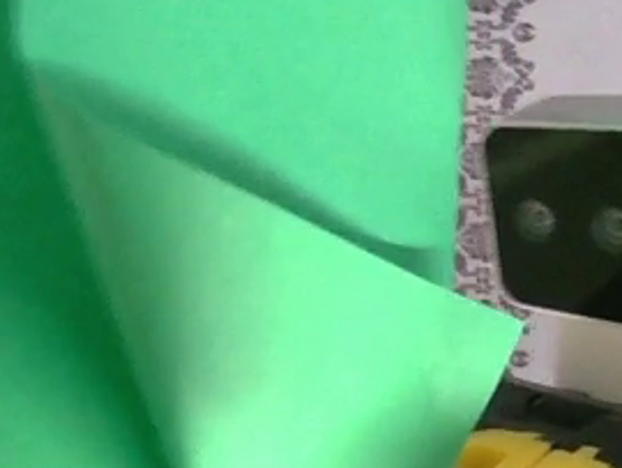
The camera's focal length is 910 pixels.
Compare the depth of the surface at column 443, row 425 and the surface at column 609, row 280. Which is farther? Answer in a sentence. The surface at column 609, row 280 is further.
Tell me how far into the scene the surface at column 586, row 390 sits, measured from the camera. Answer in a sentence. I'd say 203 millimeters.
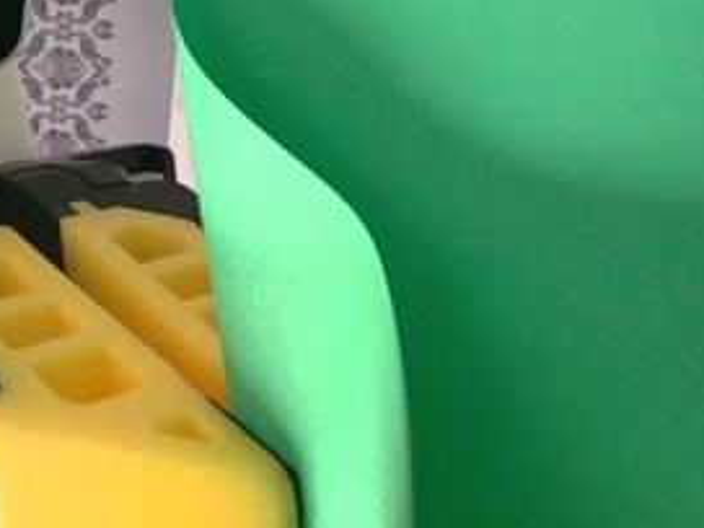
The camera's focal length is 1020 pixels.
Compare the depth of the surface at column 361, row 480 and the surface at column 99, row 342. Which is farther? Answer in a sentence. The surface at column 99, row 342 is further.
Tell me how far into the scene the surface at column 327, row 229 sits, measured from the camera. Answer in a sentence. I'd say 95 millimeters.
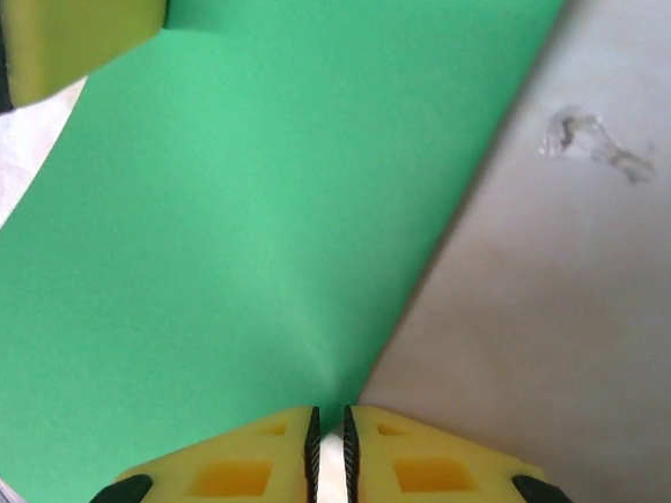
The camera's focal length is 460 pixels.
Compare the depth of the surface at column 105, row 349 and the surface at column 88, row 43. Which is farther? Answer in a sentence. The surface at column 105, row 349 is further.
Tell me how far into the scene the surface at column 370, row 157 sits, measured from the camera. Answer in a sentence. I'd say 79 millimeters.
